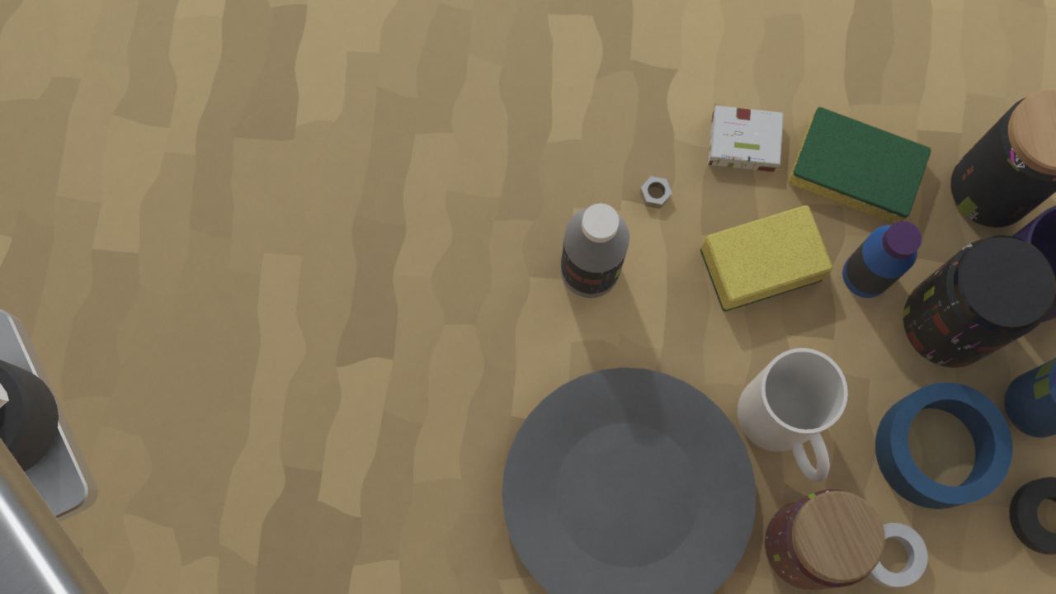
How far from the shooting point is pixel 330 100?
1208 millimetres

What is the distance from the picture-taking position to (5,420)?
687 mm

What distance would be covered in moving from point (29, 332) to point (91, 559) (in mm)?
218

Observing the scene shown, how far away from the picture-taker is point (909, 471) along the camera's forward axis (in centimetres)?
107.5

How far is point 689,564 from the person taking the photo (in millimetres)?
1090

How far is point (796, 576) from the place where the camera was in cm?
103.5

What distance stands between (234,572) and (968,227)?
0.75 meters

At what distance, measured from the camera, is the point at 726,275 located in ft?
3.69

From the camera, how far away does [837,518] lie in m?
1.00

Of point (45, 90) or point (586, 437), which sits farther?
point (45, 90)

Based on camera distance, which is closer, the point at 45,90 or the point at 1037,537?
the point at 1037,537

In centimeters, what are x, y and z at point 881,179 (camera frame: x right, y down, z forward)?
(33.0, -11.0, 116.4)

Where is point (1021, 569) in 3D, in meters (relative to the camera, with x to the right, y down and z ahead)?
(0.437, 0.241, 1.103)

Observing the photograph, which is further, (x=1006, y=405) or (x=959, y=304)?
(x=1006, y=405)

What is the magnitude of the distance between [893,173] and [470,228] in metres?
0.40

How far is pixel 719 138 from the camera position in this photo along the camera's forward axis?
1.18 meters

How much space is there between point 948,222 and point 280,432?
2.150ft
